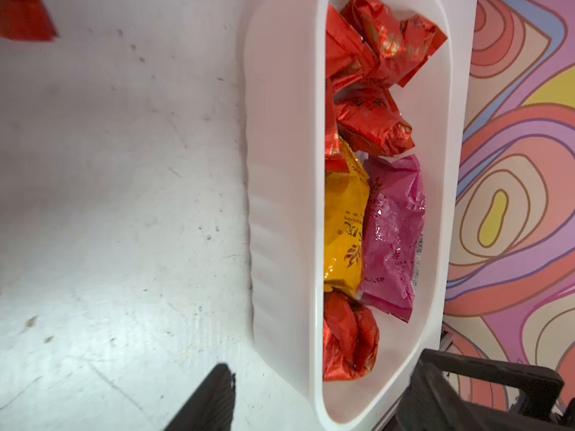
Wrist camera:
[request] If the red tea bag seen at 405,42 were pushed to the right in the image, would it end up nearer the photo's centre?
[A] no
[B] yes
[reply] [A] no
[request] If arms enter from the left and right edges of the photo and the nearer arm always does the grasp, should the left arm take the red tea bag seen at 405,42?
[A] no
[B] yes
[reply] [A] no
